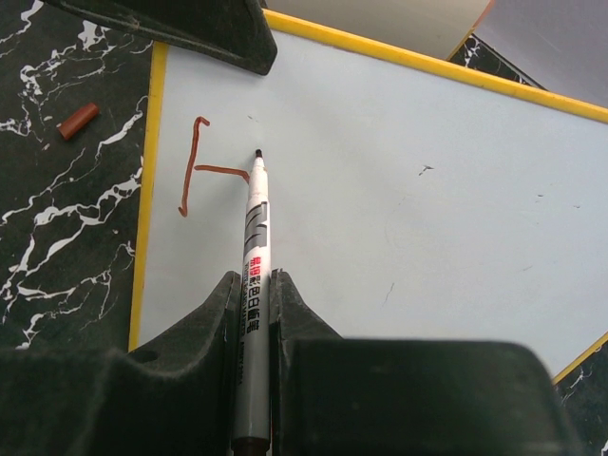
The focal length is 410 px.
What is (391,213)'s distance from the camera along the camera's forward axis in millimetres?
234

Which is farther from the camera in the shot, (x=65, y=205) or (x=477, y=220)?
(x=65, y=205)

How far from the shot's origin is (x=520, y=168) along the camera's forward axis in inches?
8.87

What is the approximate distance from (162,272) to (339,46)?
15.7 centimetres

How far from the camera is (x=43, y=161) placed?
1.137 ft

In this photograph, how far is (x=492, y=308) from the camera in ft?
0.963

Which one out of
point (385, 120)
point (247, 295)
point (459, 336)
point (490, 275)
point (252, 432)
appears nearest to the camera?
point (252, 432)

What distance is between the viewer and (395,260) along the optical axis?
0.841ft

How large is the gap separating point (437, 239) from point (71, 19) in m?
0.398

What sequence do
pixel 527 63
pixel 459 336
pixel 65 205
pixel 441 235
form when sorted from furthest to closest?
pixel 527 63, pixel 65 205, pixel 459 336, pixel 441 235

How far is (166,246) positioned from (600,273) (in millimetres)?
281

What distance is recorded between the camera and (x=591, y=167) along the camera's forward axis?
0.754ft

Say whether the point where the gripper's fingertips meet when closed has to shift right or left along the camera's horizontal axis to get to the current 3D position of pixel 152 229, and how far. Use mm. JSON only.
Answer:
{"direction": "left", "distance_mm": 66}

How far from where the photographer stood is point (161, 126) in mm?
189

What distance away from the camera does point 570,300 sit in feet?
0.976

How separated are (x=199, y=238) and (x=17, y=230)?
203mm

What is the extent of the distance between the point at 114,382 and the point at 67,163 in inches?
14.80

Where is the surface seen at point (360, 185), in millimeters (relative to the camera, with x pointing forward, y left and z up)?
(221, -30, 22)

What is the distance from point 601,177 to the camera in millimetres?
235

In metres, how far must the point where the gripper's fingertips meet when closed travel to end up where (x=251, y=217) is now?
0.027

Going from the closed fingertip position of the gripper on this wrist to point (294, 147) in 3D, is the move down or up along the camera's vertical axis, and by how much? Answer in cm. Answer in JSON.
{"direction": "up", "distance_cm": 5.9}

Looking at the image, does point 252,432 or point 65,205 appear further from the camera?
point 65,205

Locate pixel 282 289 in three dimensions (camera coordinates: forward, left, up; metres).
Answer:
(0.125, 0.007, -0.019)

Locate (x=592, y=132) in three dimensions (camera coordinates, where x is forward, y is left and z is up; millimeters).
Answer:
(216, -145, 48)

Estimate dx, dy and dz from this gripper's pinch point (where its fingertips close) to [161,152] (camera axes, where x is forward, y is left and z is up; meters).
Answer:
(0.048, 0.052, 0.056)

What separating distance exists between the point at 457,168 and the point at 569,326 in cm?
18.4

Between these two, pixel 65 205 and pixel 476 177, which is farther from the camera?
pixel 65 205
